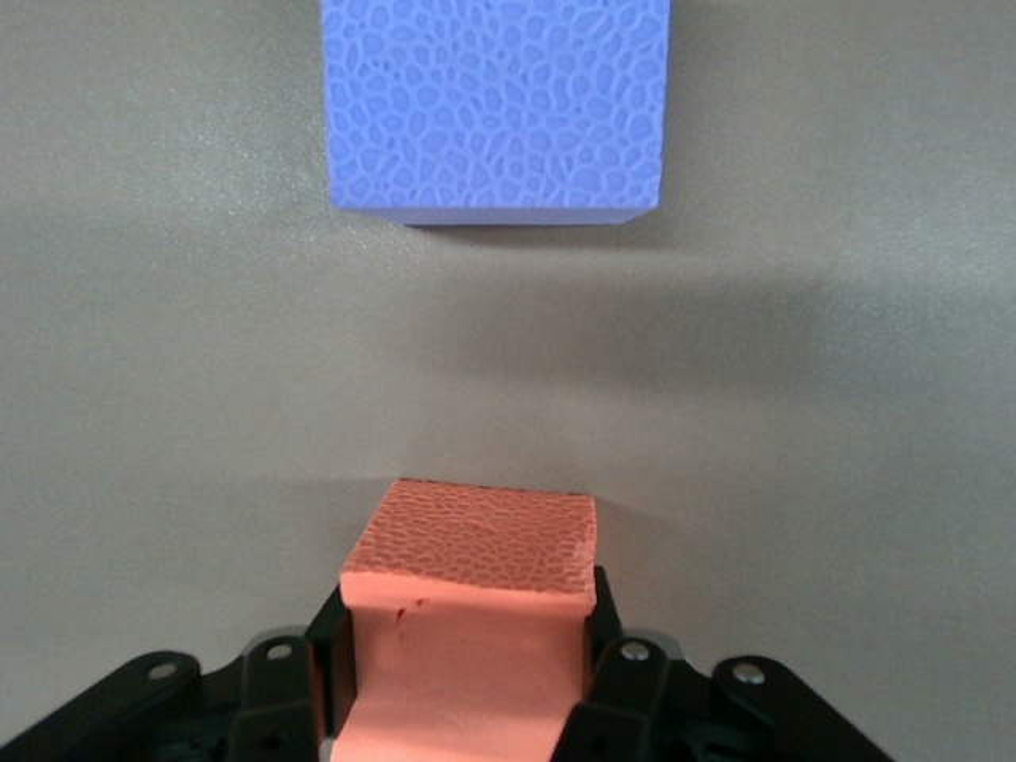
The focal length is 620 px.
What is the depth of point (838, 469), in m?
0.178
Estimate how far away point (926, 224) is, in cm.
16.3
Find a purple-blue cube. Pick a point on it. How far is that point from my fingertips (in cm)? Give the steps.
Where the fingertips would meet: pixel (474, 620), depth ≈ 16.4 cm
Purple-blue cube: pixel (492, 108), depth ≈ 10.8 cm
Forward = object depth - fingertip depth = 10.8 - 16.4 = -5.6 cm
Right of the fingertips ≈ 0.7 cm
Down from the fingertips ≈ -11.1 cm
Total distance = √(forward² + right² + down²) = √((-5.6)² + 0.7² + (-11.1)²) = 12.5 cm
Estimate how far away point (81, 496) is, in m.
0.188
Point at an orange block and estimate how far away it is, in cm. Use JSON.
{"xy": [470, 611], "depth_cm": 12.6}
